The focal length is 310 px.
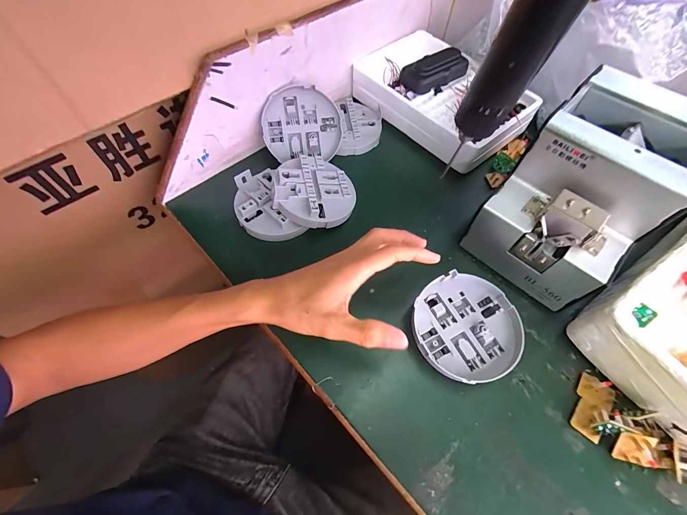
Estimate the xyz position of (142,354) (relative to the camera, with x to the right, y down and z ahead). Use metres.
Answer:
(-0.191, 0.092, 0.293)

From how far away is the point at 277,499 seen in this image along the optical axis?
15.86 inches

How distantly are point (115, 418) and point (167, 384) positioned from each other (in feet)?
0.542

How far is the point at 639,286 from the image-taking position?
25.9 centimetres

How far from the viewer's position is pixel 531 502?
0.251 m

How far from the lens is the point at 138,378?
95.3 cm

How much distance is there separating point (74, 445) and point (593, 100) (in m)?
1.385

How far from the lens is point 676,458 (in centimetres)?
25.1

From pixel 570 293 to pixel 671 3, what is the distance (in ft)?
1.062

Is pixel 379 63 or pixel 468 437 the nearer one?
pixel 468 437

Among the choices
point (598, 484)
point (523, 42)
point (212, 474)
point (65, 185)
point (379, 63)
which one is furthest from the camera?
point (379, 63)

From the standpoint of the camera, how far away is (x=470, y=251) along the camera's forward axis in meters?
0.363

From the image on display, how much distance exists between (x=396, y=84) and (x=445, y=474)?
48.4 cm

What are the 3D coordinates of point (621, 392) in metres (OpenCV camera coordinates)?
(0.258, 0.125, 0.286)

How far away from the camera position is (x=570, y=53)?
1.341 ft

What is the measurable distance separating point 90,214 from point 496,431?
1.762 ft

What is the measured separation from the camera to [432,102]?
0.447 meters

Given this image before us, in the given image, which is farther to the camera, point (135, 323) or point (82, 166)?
point (82, 166)

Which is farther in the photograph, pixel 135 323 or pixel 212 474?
pixel 212 474

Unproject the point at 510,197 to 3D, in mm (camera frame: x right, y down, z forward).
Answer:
(167, -59, 307)

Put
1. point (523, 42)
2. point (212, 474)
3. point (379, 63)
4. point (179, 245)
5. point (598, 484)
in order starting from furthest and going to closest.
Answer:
point (179, 245), point (379, 63), point (212, 474), point (598, 484), point (523, 42)

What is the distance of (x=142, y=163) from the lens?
413 millimetres

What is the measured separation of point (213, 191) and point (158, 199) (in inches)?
2.59
